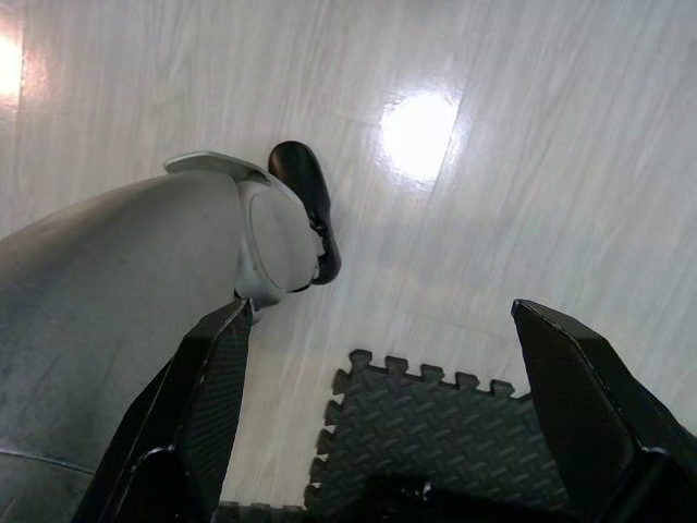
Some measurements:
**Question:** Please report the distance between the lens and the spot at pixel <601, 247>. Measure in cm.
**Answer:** 65.5

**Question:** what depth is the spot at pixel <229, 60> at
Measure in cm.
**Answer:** 58.3

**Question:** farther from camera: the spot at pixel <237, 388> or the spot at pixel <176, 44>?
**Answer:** spot at pixel <176, 44>

